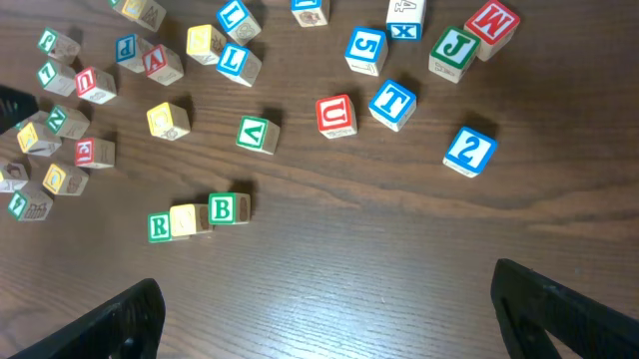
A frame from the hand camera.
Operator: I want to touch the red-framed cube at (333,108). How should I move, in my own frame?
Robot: Right 1.4 cm, up 0.8 cm, forward 21.9 cm
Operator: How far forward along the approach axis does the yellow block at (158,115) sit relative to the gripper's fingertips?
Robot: 27.5 cm
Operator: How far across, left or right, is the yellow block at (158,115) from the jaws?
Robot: Left 17.4 cm
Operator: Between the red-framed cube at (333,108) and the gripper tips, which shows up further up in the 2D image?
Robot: The red-framed cube at (333,108)
